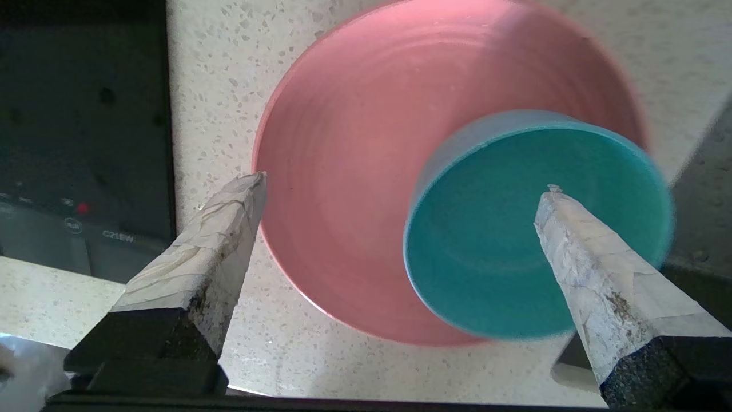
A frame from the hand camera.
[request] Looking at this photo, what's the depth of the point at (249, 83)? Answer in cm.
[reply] Approximately 19.7 centimeters.
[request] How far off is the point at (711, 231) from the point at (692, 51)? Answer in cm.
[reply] Approximately 10.5 centimeters.
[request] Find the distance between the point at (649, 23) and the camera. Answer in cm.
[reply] Approximately 16.4 centimeters.
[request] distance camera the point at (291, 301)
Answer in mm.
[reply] Approximately 260 millimeters.
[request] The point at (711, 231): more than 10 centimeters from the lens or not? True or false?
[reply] True.
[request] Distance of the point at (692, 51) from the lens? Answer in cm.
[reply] Approximately 16.8 centimeters.
